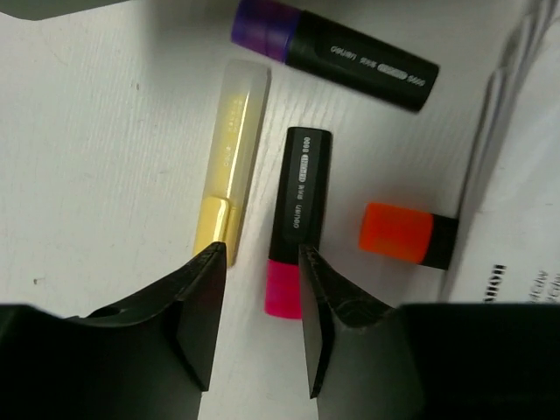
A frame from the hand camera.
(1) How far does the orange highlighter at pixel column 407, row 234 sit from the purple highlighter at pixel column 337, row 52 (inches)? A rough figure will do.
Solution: The distance is about 4in.
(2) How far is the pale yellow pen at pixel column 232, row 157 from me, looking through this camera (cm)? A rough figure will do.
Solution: 19cm from the camera.
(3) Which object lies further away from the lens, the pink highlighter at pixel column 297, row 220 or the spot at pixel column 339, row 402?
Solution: Looks like the pink highlighter at pixel column 297, row 220.
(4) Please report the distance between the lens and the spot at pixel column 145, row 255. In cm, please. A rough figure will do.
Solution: About 22cm.
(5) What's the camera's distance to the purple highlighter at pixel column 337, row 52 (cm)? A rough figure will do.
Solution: 17cm or so.
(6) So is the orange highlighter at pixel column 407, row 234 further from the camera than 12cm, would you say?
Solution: Yes
